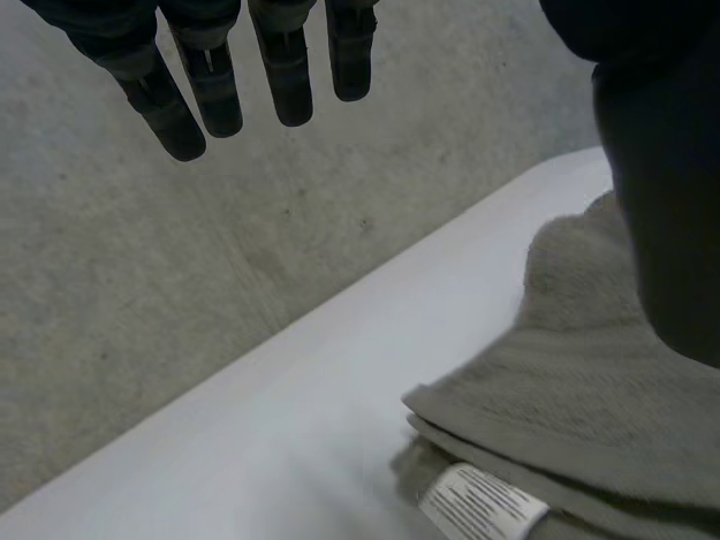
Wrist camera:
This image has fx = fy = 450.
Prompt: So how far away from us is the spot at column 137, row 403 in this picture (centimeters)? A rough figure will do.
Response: 59 cm

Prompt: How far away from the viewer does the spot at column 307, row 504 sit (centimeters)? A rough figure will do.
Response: 29 cm

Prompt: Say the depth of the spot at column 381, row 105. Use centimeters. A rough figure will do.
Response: 76 cm

